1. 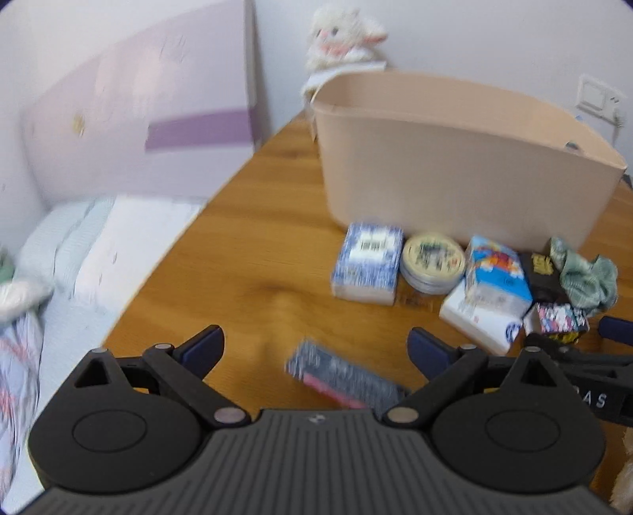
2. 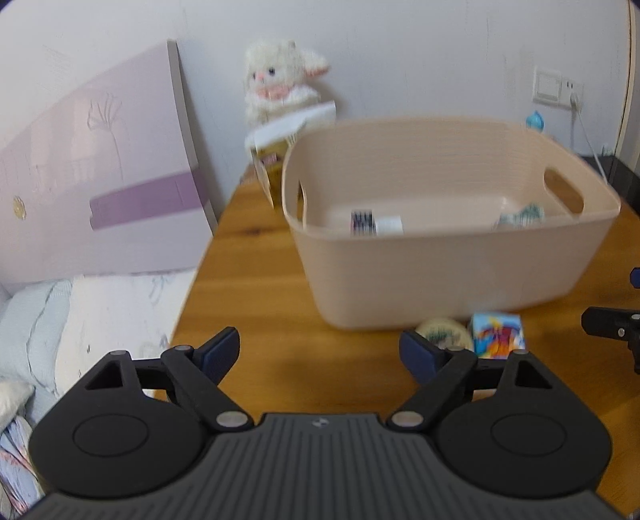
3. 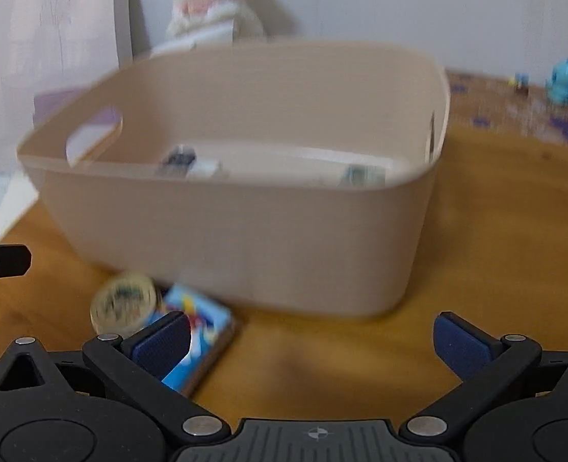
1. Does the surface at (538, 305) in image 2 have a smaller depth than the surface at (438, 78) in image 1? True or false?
True
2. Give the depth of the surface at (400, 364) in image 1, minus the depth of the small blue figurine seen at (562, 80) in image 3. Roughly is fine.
-23cm
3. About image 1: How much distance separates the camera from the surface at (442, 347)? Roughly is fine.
~11cm
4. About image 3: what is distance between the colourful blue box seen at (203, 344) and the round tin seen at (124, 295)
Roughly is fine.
~8cm
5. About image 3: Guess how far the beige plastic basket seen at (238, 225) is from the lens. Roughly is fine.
~18cm
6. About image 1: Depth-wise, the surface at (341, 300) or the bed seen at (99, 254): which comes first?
The surface at (341, 300)
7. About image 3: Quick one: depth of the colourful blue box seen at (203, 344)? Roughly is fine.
~22cm
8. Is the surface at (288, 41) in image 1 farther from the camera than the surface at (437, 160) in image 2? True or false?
True
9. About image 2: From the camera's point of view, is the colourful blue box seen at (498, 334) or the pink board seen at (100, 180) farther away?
The pink board
